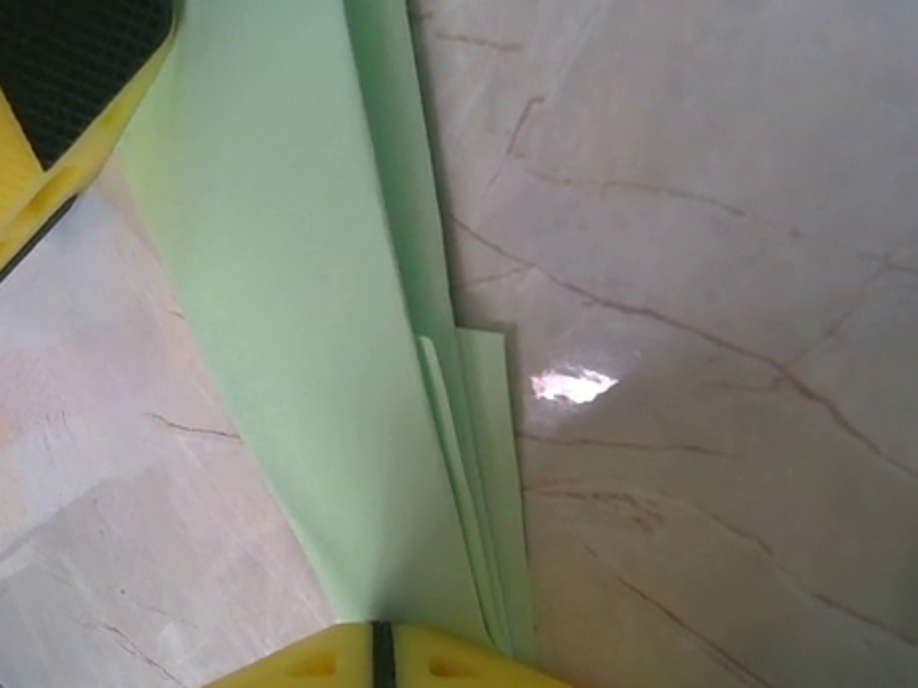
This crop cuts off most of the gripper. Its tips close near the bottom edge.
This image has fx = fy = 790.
### Fingertips to the paper at (305, 287), what's the distance, in m? No need to be exact. Digits only.
0.05

